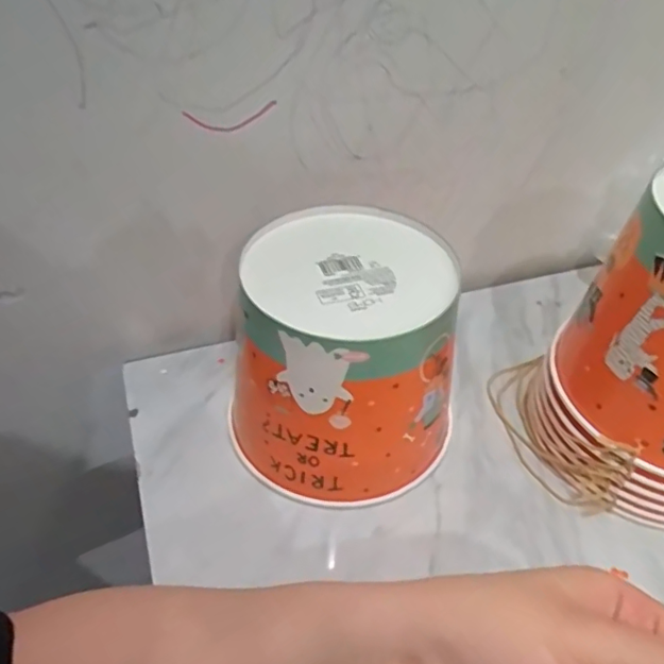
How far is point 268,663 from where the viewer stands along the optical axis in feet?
0.796

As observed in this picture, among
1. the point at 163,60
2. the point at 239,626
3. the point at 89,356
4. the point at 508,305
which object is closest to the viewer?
the point at 239,626

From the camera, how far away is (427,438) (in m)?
0.391

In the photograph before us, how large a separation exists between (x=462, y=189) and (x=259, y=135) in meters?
0.171

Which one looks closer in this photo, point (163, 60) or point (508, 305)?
point (163, 60)

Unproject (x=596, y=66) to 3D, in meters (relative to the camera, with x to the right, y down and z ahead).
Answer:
(0.196, -0.197, 0.452)

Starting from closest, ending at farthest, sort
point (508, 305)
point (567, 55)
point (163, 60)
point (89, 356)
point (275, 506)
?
point (163, 60), point (275, 506), point (567, 55), point (89, 356), point (508, 305)

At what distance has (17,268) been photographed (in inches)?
16.38

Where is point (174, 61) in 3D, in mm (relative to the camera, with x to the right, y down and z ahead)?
(-90, -155, 354)

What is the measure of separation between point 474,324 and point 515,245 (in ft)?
0.283

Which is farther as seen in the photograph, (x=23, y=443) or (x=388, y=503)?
(x=23, y=443)

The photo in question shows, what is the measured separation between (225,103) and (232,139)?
0.077 ft

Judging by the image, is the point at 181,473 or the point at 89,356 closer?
the point at 181,473

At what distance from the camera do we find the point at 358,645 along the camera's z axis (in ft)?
0.732

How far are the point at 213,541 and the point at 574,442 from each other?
0.785 feet

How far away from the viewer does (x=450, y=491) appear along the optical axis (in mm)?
403

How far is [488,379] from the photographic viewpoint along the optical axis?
0.478 m

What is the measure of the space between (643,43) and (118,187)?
39.3 cm

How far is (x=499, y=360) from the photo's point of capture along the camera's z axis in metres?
0.495

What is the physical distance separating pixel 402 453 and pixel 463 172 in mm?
229

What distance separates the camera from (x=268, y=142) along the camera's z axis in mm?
409

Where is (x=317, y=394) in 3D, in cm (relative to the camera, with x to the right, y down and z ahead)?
(-0.8, 3.5, 33.8)

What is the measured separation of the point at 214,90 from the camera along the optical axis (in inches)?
14.87
